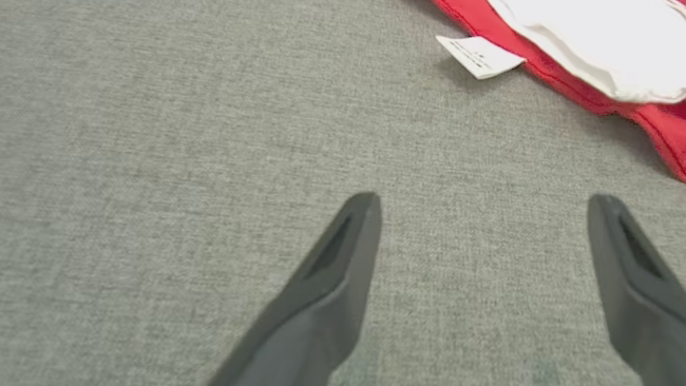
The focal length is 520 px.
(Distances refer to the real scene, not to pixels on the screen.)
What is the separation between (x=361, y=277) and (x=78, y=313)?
0.274 feet

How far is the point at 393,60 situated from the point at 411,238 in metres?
0.085

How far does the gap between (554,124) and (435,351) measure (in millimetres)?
104

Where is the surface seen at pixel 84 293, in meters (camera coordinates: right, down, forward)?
(-0.062, 0.025, 0.143)

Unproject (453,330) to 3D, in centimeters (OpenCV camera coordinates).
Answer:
(2.9, 3.7, 13.6)

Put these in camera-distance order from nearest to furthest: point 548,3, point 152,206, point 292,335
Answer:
point 292,335 < point 152,206 < point 548,3

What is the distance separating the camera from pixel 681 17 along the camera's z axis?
20.5 centimetres

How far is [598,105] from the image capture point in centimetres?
18.9

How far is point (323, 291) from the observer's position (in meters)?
0.082

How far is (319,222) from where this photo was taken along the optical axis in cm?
15.6

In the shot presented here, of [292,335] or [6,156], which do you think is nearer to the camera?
[292,335]

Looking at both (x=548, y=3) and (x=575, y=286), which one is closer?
(x=575, y=286)

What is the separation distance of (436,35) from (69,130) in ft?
0.454

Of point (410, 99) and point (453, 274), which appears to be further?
point (410, 99)

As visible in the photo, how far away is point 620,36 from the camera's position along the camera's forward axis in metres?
0.196

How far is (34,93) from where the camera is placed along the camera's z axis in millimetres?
187

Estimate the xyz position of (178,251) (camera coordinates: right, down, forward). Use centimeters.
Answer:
(-4.2, 1.5, 15.0)

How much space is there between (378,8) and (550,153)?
0.346 ft

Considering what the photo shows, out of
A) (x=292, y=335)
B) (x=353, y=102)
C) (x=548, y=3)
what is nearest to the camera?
(x=292, y=335)

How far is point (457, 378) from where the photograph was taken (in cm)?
12.8

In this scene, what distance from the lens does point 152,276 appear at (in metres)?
0.146

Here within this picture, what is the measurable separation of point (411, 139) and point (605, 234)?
100mm

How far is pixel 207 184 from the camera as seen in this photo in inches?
6.47
